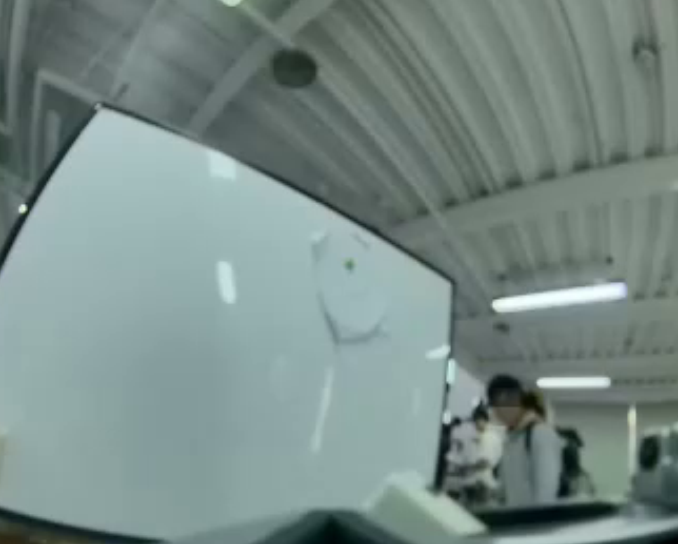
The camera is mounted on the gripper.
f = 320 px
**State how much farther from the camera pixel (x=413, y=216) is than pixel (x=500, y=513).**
about 263 centimetres

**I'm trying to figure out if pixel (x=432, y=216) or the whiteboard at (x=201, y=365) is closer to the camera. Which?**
the whiteboard at (x=201, y=365)

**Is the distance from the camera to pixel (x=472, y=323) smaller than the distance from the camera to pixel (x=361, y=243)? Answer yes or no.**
no

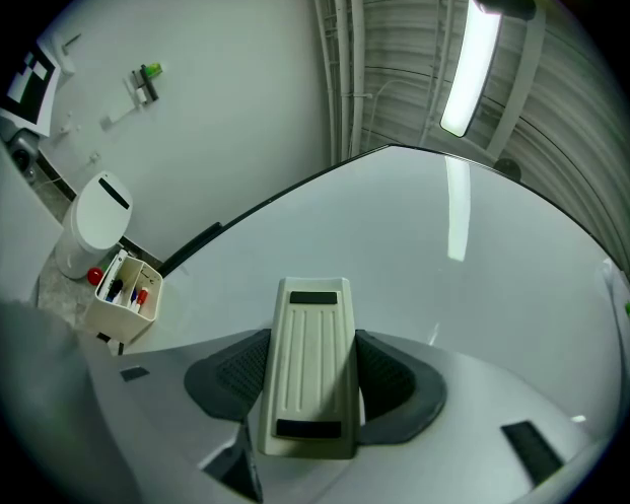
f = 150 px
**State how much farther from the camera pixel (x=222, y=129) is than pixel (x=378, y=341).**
about 97 centimetres

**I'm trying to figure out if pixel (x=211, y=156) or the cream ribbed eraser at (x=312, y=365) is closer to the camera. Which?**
the cream ribbed eraser at (x=312, y=365)

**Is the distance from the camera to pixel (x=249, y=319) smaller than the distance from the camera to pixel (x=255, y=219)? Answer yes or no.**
yes

